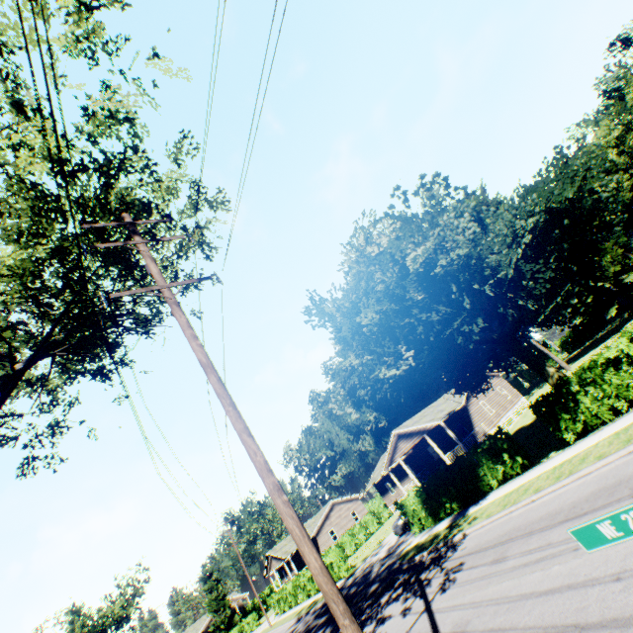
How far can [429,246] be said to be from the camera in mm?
13609

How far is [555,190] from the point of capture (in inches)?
459

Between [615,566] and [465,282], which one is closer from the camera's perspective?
[615,566]

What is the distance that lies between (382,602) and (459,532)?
182 inches

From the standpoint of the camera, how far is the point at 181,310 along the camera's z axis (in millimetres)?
6461

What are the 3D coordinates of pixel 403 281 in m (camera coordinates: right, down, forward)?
(4.13, -1.67, 15.09)

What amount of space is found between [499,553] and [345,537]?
3555 centimetres

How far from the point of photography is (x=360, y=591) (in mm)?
18625

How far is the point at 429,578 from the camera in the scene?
12406 millimetres

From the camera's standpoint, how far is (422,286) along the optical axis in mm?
13727

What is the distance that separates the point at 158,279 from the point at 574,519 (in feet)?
39.5

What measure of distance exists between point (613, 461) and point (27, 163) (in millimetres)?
18130

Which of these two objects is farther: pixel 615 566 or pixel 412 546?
pixel 412 546

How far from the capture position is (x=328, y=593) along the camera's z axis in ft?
12.8

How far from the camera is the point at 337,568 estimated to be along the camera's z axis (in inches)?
1096

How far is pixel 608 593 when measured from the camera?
5461 mm

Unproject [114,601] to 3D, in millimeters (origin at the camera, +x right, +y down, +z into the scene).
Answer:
(-26082, 36795, 40812)

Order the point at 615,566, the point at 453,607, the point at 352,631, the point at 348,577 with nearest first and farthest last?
the point at 352,631 → the point at 615,566 → the point at 453,607 → the point at 348,577

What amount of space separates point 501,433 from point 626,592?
40.6ft

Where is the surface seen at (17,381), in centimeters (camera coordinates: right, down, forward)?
(-829, 179, 877)

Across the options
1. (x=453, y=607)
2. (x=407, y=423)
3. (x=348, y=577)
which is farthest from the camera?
(x=407, y=423)

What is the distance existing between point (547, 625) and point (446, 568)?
7277mm

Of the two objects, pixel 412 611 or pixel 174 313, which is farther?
pixel 412 611
